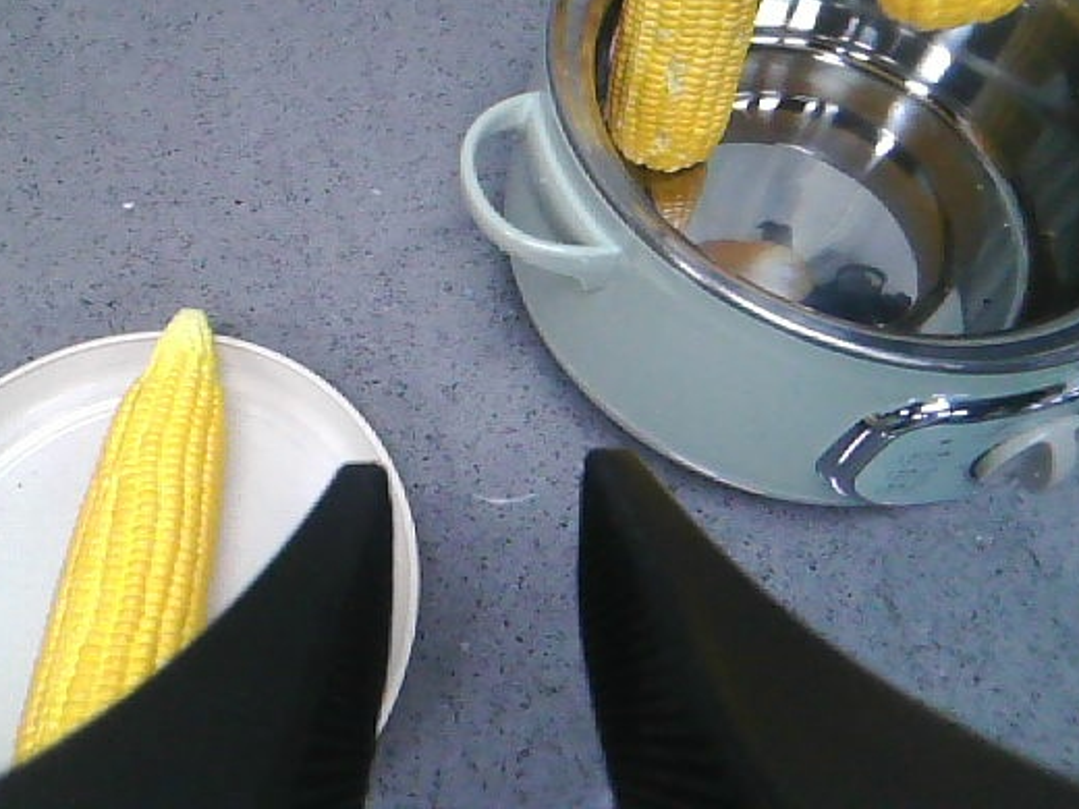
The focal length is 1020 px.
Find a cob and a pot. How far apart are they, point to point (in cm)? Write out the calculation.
Cob: pixel (129, 596), depth ≈ 32.2 cm
Pot: pixel (959, 181), depth ≈ 44.1 cm
Offset in the image plane ≈ 34.7 cm
Depth offset = 44.1 - 32.2 = 11.9 cm
Total distance = sqrt(offset in the image plane^2 + depth offset^2) = sqrt(34.7^2 + 11.9^2) = 36.7 cm
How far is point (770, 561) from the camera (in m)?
0.40
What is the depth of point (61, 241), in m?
0.45
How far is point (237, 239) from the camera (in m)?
0.46
